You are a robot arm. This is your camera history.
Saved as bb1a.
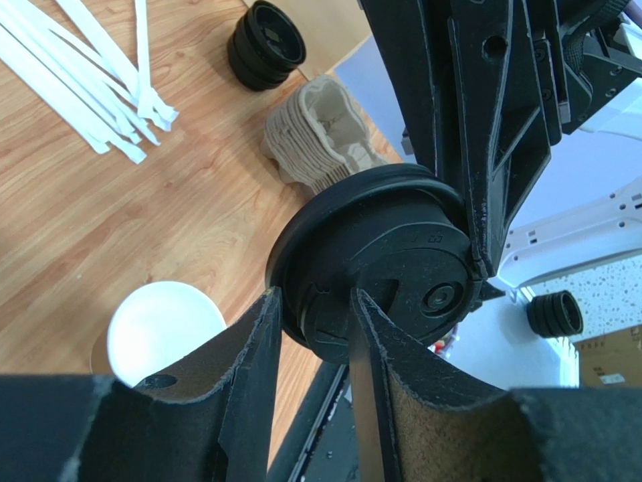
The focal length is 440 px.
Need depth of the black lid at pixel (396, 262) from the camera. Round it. ~15 cm
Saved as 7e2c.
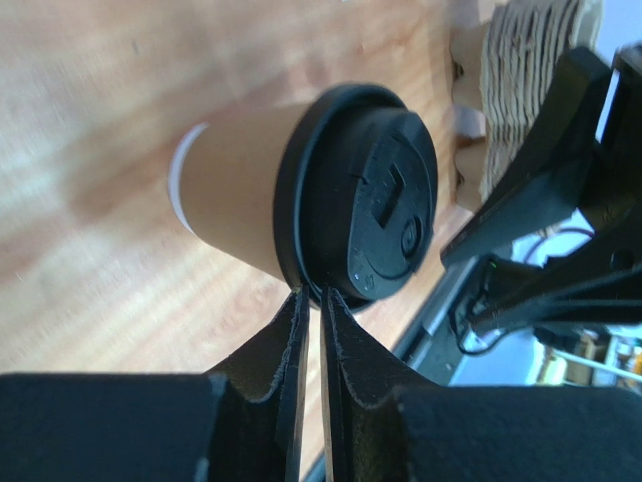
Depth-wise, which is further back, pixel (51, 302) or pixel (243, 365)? pixel (51, 302)
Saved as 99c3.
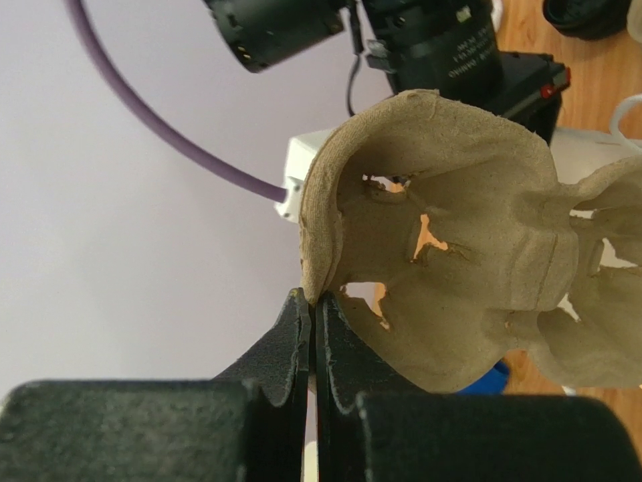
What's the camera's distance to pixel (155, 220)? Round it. ~63 cm
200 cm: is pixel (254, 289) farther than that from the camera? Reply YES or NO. NO
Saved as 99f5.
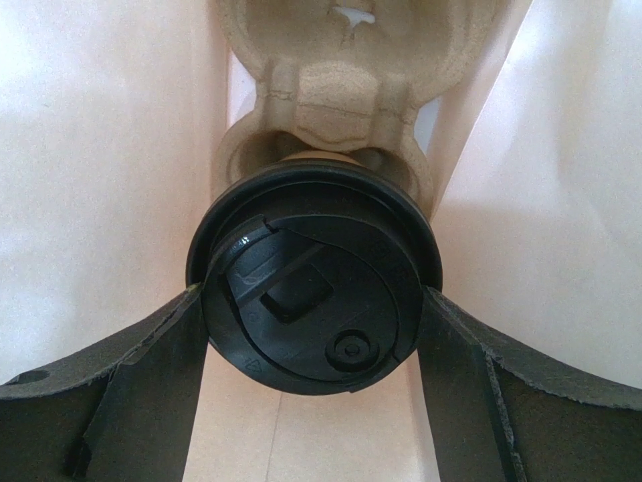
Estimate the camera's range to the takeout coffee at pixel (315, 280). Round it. ~13 cm
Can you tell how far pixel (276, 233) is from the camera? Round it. ~13 cm
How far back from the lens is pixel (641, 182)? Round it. ~20 cm
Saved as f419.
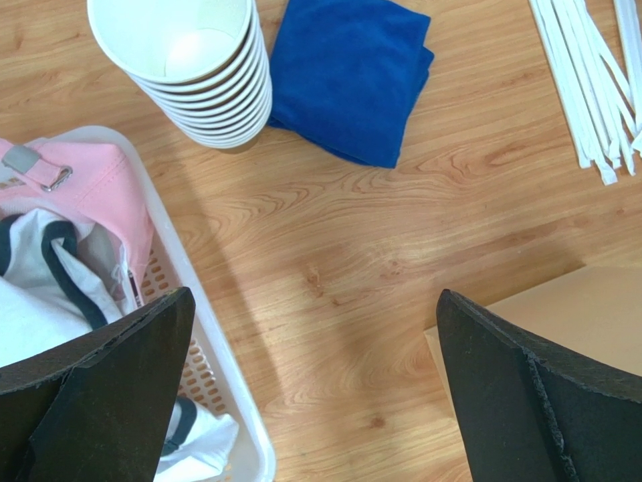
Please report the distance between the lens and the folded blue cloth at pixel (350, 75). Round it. ~45 cm
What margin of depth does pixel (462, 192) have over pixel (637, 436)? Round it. ~44 cm
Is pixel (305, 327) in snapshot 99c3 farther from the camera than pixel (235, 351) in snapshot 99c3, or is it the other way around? pixel (235, 351) in snapshot 99c3
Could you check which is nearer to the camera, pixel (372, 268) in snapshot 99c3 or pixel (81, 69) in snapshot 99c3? pixel (372, 268) in snapshot 99c3
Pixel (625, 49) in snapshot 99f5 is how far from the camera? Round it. ~18 cm
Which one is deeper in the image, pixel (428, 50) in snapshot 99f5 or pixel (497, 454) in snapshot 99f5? pixel (428, 50) in snapshot 99f5
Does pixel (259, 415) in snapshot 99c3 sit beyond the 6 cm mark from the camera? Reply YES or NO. NO
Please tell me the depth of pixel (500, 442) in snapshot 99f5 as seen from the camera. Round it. ~8 cm
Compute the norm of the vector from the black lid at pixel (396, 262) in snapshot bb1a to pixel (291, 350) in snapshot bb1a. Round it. ~36 cm
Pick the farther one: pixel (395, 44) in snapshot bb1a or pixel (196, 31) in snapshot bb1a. pixel (196, 31) in snapshot bb1a
